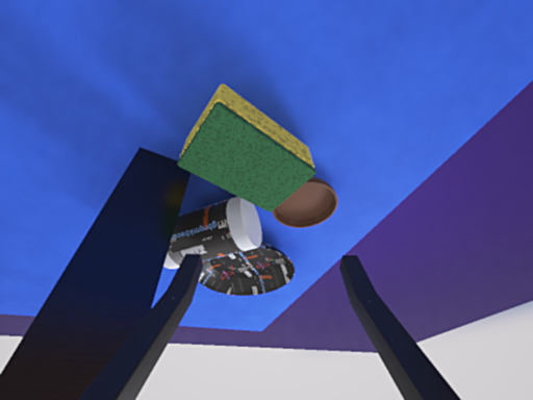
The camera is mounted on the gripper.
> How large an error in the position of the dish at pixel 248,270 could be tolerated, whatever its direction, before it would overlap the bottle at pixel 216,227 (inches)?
0.4 inches
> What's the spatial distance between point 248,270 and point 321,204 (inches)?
7.0 inches
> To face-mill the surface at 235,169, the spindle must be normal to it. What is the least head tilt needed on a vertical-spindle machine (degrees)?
0°
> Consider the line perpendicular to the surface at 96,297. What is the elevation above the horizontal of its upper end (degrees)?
0°
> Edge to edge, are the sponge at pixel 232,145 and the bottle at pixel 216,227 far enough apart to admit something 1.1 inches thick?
no
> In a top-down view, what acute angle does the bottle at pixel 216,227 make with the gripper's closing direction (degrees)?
20°
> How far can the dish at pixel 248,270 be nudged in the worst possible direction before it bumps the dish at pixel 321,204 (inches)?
1.6 inches
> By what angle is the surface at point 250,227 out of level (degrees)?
89°
